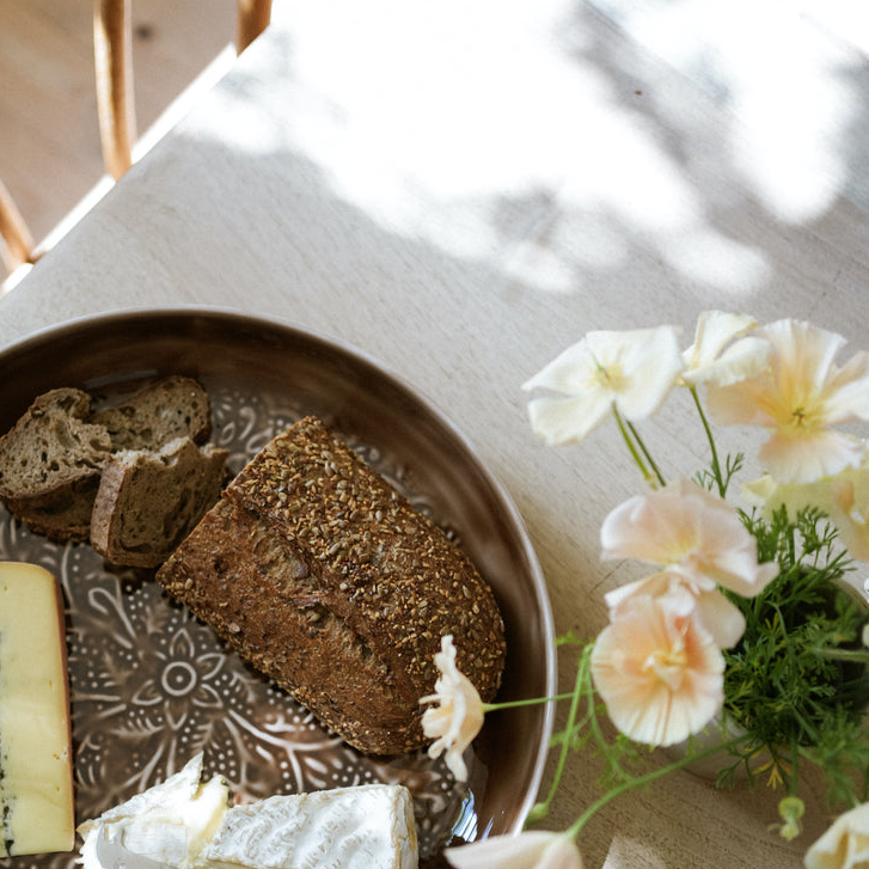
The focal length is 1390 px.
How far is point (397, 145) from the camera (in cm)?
75.5
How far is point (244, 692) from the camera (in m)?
0.697
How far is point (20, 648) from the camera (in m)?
0.696
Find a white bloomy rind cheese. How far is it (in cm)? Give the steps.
Location: (269, 836)
Edges: (83, 824), (415, 849)
Apparent size = √((415 − 83)² + (849 − 824)²) = 333 px
True size ≈ 15.7 cm
Distance from the camera = focal length × true size / apparent size = 1390 × 15.7 / 333 = 65.5 cm
